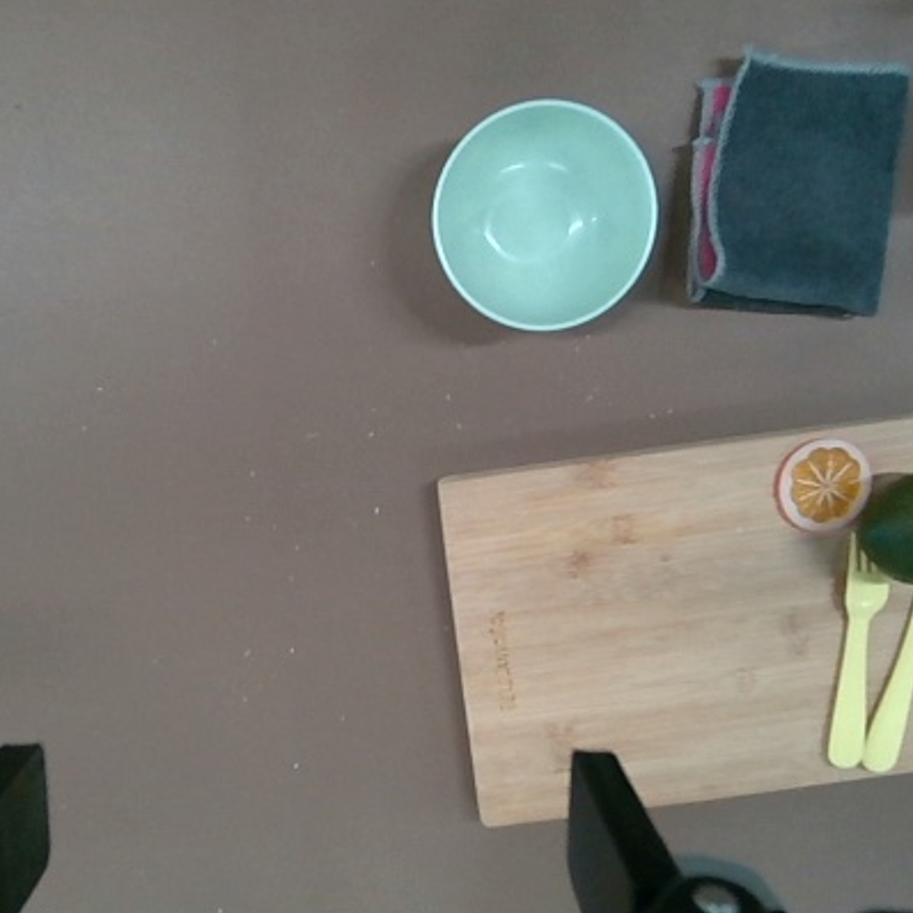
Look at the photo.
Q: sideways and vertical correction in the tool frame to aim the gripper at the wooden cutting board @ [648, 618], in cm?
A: 18.5 cm to the right and 9.1 cm down
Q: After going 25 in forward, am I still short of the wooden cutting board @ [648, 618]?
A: No
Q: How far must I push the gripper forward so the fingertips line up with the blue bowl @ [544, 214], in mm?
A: 366 mm
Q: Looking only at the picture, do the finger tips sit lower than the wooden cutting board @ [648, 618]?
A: Yes
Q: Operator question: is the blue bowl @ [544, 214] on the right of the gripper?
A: Yes
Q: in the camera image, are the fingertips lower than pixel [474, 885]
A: No
